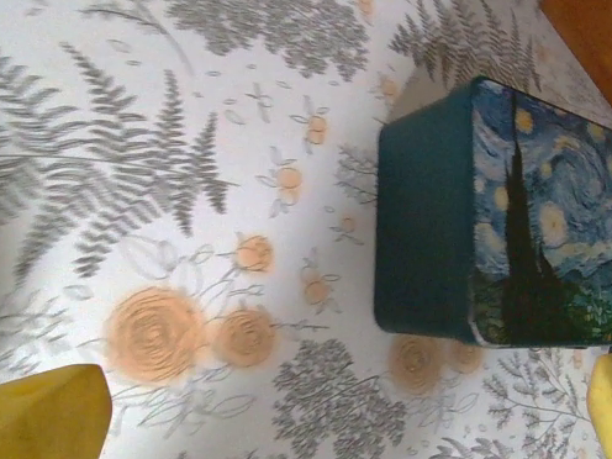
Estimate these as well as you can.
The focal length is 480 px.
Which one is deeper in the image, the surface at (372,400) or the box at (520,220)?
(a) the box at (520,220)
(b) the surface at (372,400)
b
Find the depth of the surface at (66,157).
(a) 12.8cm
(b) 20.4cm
b
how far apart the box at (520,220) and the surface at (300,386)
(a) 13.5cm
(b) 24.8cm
a
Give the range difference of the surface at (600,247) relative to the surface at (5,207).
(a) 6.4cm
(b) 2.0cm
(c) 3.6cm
a
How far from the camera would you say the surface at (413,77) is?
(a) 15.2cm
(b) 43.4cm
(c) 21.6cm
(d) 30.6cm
d
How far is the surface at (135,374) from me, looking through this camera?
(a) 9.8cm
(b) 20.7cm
b
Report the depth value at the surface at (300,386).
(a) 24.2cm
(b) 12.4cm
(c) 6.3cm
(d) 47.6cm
a
